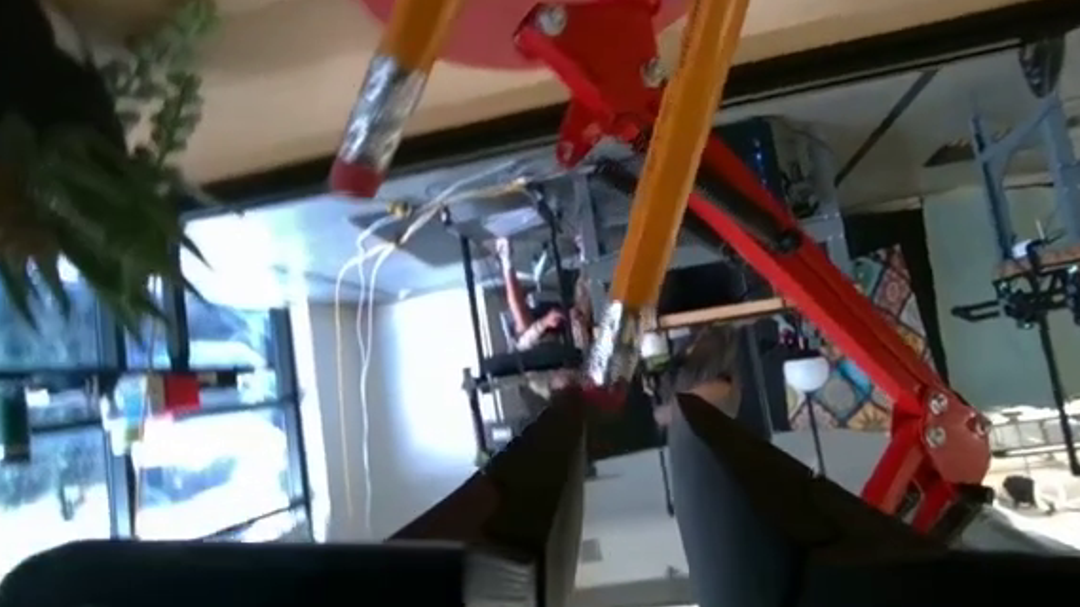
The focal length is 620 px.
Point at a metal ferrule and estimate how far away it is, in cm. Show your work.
Location: (391, 88)
Edge pixels: (362, 164), (400, 66)
Size in the image = sqrt((400 - 362)^2 + (164 - 66)^2) = 105 px
Physical size: about 1.4 cm
Depth = focal length * physical size / size in the image = 620 * 1.4 / 105 = 8.3 cm
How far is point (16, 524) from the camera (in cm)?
302.9
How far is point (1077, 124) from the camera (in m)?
2.74
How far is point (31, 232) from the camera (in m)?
0.19
